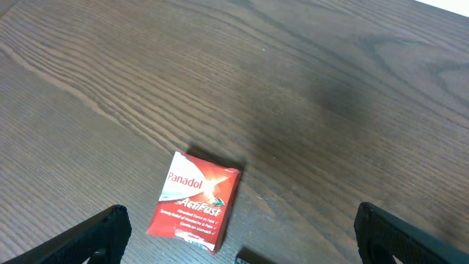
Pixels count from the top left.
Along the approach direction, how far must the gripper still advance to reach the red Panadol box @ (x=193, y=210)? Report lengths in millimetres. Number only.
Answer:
101
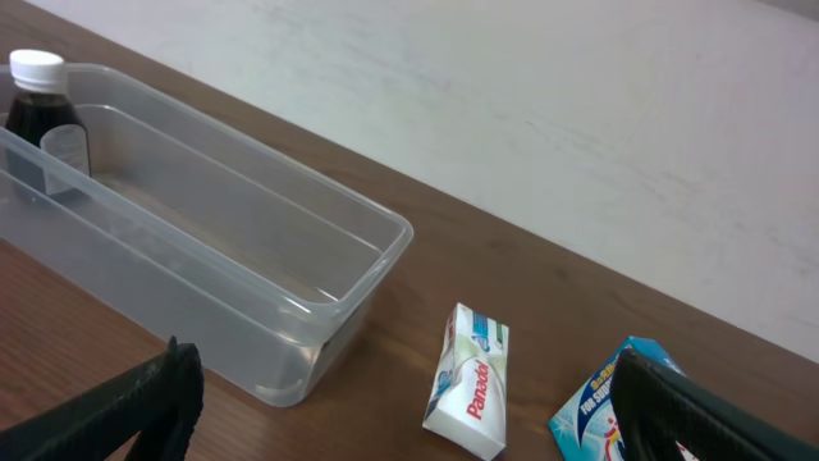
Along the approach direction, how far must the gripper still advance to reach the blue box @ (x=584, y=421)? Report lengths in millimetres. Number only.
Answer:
135
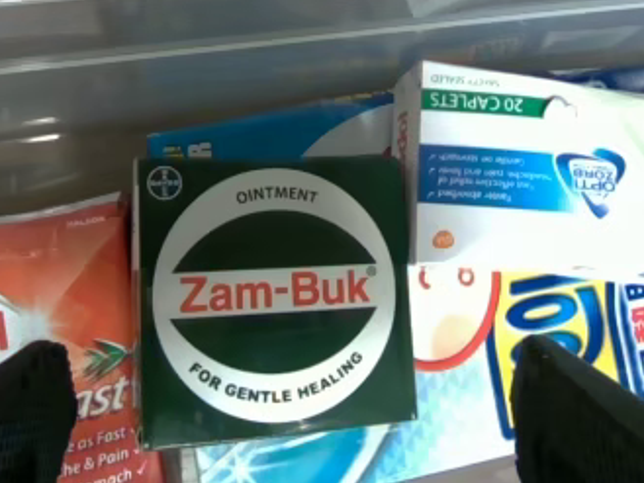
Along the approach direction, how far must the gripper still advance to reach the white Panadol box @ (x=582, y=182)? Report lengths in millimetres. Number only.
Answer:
65
